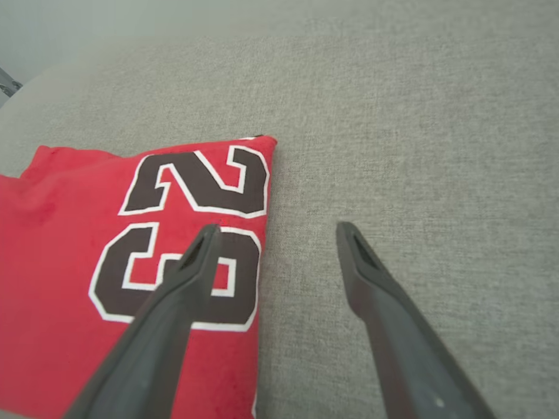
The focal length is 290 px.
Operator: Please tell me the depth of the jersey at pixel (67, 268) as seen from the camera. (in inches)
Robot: 5.5 in.
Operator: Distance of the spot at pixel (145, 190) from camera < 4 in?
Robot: No.
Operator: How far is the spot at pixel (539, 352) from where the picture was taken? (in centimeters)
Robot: 10.2 cm.
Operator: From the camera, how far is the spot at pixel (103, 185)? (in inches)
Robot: 6.2 in.
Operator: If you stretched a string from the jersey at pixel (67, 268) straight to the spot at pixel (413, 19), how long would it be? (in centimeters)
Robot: 27.1 cm.
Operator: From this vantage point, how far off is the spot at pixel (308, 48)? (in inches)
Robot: 8.8 in.
